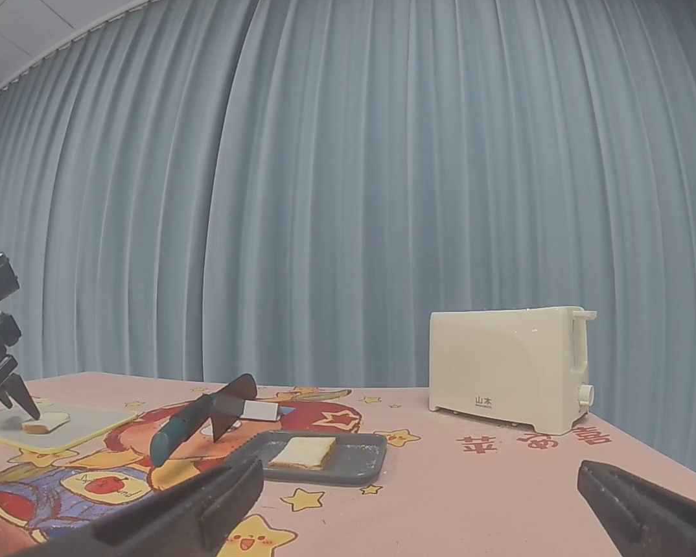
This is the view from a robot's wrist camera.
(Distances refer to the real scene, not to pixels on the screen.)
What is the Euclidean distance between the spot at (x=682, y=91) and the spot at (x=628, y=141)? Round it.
The Euclidean distance from the spot at (x=682, y=91) to the spot at (x=628, y=141) measures 0.53 meters.
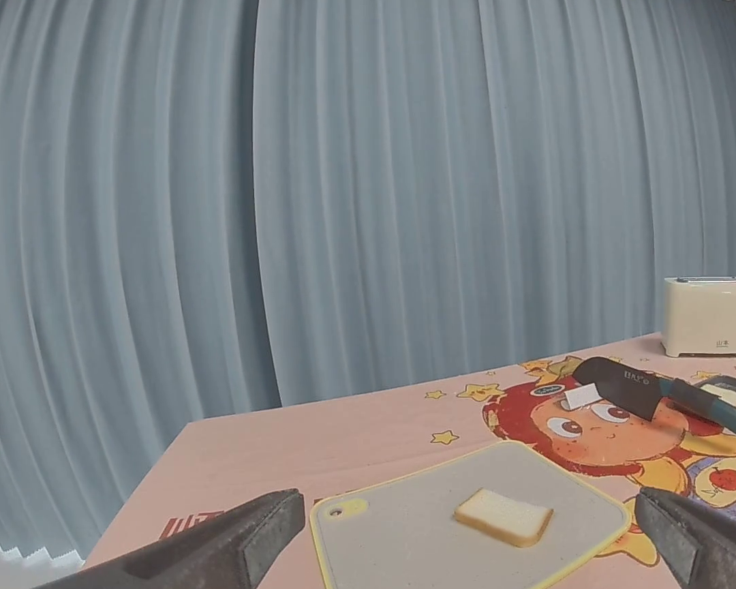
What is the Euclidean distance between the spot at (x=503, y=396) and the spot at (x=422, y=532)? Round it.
The Euclidean distance from the spot at (x=503, y=396) to the spot at (x=422, y=532) measures 0.33 meters.
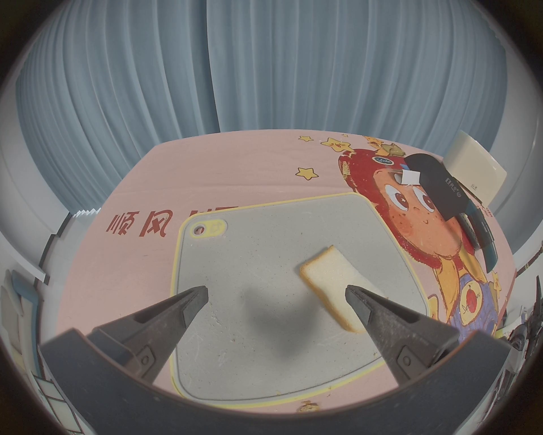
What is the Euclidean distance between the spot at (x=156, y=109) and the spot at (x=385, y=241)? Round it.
The Euclidean distance from the spot at (x=156, y=109) to the spot at (x=385, y=241) measures 1.20 meters.
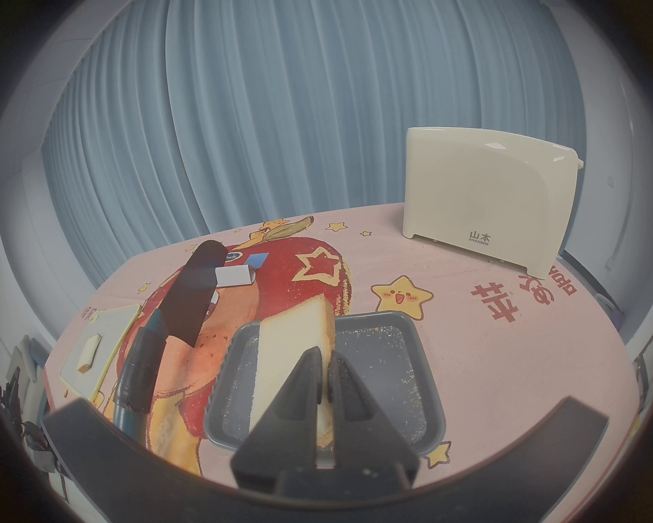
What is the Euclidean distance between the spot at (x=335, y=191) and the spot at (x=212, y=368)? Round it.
The Euclidean distance from the spot at (x=335, y=191) to the spot at (x=212, y=368) measures 0.88 meters.
